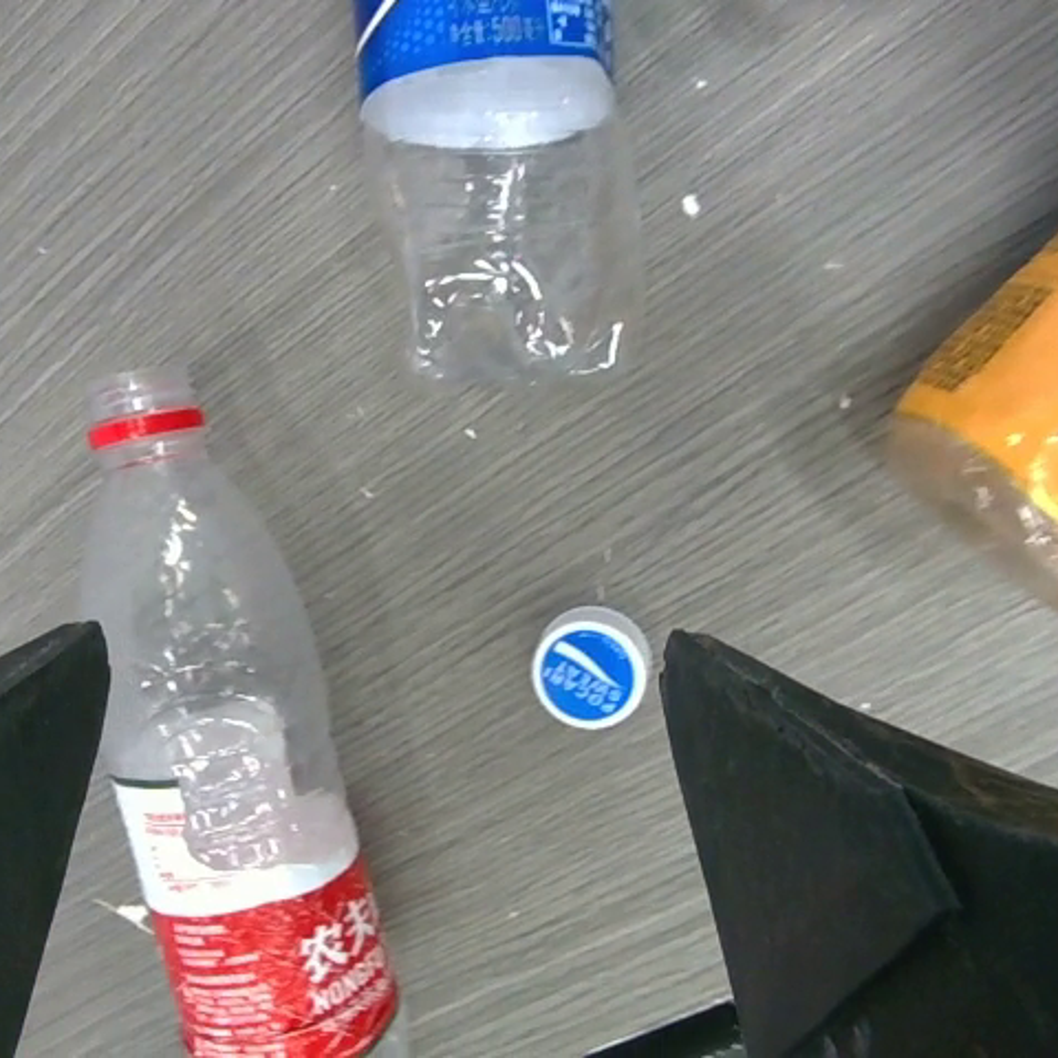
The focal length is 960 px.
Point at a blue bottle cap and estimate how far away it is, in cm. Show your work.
Pixel: (591, 668)
Endpoints: (591, 607), (591, 730)
Apparent size = 730 - 607 = 123 px
Real size ~ 3.2 cm
Depth = focal length * real size / apparent size = 960 * 3.2 / 123 = 25.0 cm
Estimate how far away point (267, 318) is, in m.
0.275
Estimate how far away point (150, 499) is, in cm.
24.4
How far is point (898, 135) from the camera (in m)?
0.224
